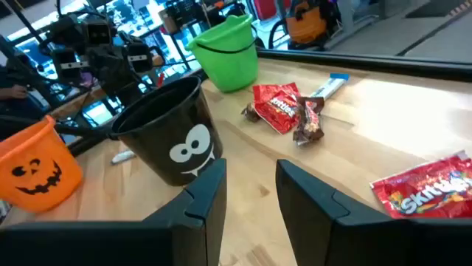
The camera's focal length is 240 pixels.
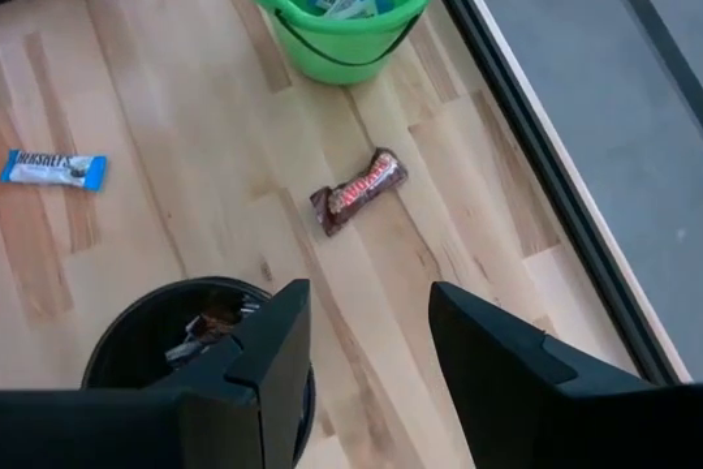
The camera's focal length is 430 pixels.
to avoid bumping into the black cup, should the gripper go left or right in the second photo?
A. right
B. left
A
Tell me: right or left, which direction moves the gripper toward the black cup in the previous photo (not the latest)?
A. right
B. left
B
